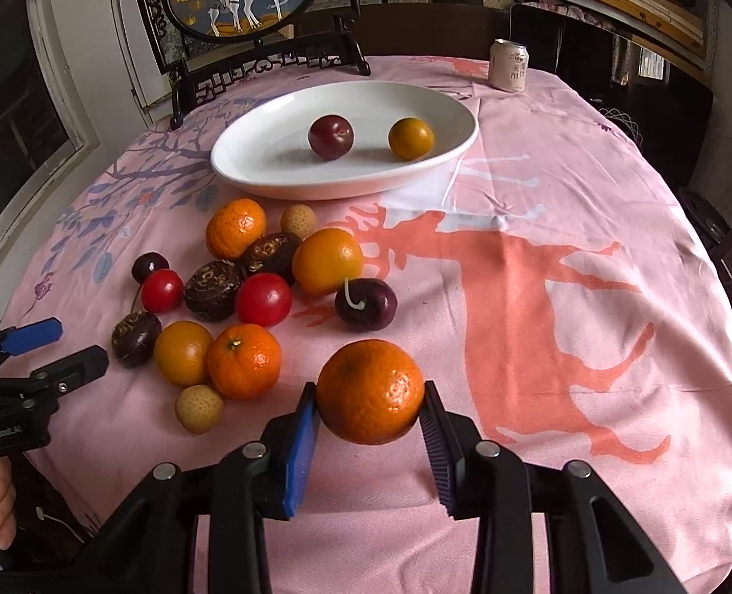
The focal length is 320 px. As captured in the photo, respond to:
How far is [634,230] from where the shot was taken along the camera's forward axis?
190mm

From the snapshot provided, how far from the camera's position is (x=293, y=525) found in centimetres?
10.4

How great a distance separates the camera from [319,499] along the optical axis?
11.4cm

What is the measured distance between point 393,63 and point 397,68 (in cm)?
5.3

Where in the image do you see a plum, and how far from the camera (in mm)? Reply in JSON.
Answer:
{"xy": [330, 135], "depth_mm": 246}

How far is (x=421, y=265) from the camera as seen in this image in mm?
190

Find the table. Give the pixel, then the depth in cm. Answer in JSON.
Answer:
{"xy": [606, 233], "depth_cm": 19.1}

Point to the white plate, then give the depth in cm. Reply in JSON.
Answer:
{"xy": [254, 147], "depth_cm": 29.6}

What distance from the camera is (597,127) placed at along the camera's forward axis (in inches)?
11.86

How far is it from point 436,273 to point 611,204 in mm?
192

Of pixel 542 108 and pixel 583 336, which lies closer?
pixel 583 336

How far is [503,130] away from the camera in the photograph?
29.4 centimetres

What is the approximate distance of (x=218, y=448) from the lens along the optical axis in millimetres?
131

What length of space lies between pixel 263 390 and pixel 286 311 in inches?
1.81

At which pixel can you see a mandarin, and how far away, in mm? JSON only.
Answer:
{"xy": [370, 391], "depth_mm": 99}

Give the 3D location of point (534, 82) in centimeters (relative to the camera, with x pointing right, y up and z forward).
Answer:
(31.7, 41.7, 43.5)

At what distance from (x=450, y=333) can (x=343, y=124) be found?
0.201m

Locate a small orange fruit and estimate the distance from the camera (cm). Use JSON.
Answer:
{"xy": [410, 139], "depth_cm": 23.5}

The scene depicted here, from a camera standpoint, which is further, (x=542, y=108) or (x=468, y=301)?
(x=542, y=108)

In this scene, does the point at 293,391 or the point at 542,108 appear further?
the point at 542,108

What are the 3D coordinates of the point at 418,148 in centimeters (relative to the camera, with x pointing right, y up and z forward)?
(4.3, 12.4, 23.7)

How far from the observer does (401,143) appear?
241mm
